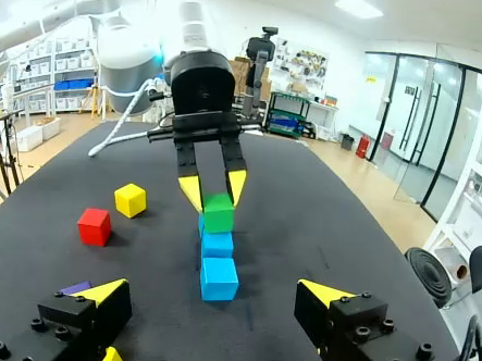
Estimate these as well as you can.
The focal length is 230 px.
- Can the hand, opened 6.3 centimeters, get around the blue cube at (218,275)? Answer yes or no.
- Yes.
- depth of the red cube at (95,222)
- The red cube at (95,222) sits about 22.2 centimeters away.
- What width must the gripper clear to close on the green cube at (218,204)?
- Probably around 2.9 centimeters.
- Which is further into the scene, the green cube at (218,204) or the blue cube at (218,275)?
- The green cube sits farther back.
